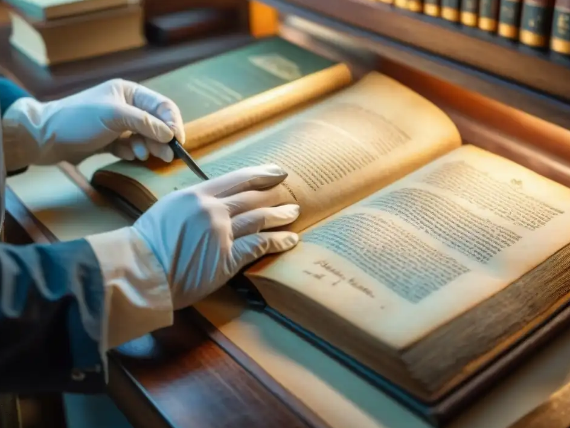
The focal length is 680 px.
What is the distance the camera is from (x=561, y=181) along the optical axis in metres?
0.89

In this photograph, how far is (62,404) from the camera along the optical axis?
42.8 inches

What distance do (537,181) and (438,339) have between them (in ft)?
1.07

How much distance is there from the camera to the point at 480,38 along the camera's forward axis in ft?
2.82

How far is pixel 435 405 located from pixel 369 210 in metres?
0.27

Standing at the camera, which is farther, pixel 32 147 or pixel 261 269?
pixel 32 147

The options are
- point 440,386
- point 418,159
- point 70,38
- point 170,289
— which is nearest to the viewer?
point 440,386

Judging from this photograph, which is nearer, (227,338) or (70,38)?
(227,338)

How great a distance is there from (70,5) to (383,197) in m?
0.80

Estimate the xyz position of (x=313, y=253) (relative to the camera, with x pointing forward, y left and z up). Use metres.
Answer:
(0.74, -0.03, -0.04)

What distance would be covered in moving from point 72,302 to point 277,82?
61cm

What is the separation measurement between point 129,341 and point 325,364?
0.20m

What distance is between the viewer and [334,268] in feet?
2.33

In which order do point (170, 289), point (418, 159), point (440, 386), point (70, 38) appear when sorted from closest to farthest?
point (440, 386)
point (170, 289)
point (418, 159)
point (70, 38)

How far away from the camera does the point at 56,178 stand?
1020 millimetres

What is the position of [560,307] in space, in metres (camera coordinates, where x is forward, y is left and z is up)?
(0.69, -0.28, -0.09)

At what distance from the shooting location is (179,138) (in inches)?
37.3

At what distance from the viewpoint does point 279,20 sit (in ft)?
4.51

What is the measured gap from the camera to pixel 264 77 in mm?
1144

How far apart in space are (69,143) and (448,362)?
662mm

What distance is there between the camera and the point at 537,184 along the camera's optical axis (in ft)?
2.76

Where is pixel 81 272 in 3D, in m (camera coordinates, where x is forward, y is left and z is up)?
(0.65, 0.20, -0.06)

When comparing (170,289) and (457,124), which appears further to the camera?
(457,124)
